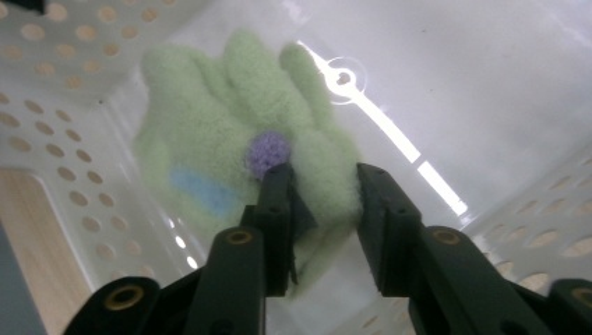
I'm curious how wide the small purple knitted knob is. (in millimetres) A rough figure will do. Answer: 14 mm
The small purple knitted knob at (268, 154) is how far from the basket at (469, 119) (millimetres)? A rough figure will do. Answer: 110 mm
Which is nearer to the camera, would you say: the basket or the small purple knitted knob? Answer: the small purple knitted knob
